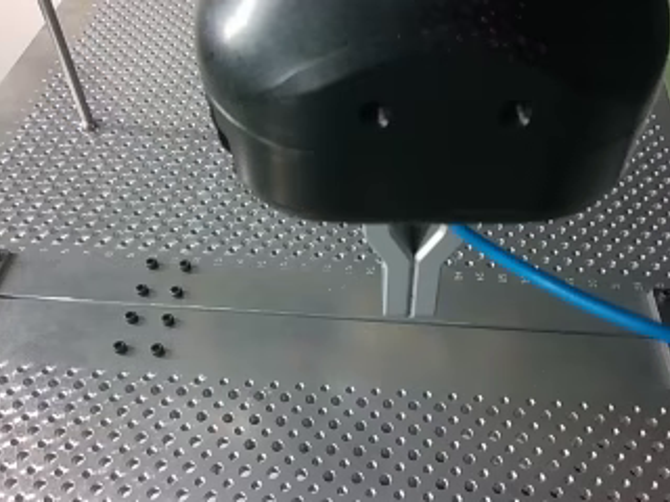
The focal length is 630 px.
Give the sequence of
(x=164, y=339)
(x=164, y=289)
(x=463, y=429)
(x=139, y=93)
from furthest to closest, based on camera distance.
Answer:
(x=139, y=93) > (x=164, y=289) > (x=164, y=339) > (x=463, y=429)

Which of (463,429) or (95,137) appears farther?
(95,137)

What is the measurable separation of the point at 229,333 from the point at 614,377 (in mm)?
315

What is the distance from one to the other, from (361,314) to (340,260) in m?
0.07

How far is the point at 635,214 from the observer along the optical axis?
62.1cm

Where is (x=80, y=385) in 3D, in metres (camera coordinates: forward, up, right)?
(0.505, -0.106, -0.198)

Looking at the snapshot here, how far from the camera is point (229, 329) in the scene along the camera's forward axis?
53.5 cm

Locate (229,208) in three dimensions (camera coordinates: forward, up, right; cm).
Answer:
(63.3, 4.2, -10.4)

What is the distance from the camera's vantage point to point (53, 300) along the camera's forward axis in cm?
55.8

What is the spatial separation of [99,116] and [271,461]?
1.523ft

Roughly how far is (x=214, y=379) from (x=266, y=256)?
0.13m

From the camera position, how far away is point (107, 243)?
0.60 metres

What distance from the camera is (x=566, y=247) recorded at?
0.59 metres

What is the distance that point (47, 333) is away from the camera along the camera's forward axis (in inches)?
21.08

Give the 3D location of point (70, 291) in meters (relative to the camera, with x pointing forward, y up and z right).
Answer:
(0.565, -0.036, -0.230)

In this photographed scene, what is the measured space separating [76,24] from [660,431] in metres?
0.83

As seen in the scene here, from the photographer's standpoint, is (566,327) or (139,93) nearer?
(566,327)

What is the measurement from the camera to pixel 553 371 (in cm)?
50.3

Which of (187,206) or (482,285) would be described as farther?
(187,206)

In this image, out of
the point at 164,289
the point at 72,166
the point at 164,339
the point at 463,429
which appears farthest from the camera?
the point at 72,166

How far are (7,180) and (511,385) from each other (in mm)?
528

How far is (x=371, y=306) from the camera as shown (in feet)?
1.80

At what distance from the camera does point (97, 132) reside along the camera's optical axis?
28.04 inches
